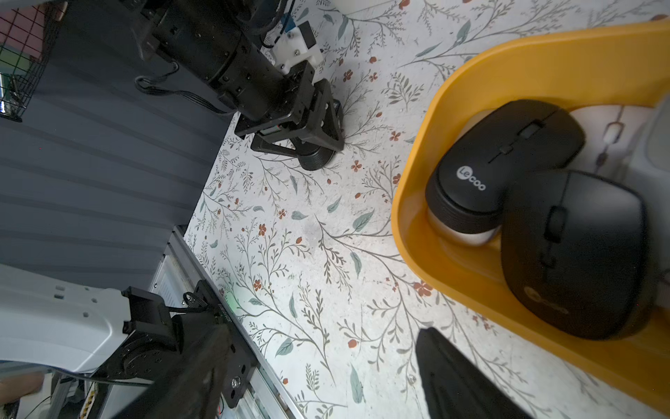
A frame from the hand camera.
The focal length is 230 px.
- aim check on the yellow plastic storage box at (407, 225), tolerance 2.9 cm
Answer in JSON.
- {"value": false}
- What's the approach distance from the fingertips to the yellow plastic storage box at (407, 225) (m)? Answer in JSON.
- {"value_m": 0.098}
